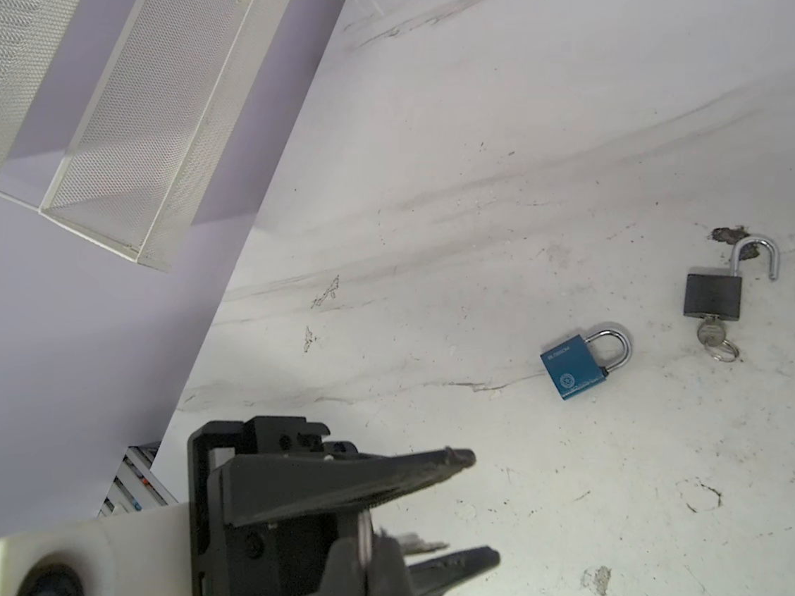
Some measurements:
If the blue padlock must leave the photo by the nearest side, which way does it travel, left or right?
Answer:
right
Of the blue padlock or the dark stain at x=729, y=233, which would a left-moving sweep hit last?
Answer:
the blue padlock
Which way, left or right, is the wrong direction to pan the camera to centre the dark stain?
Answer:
left
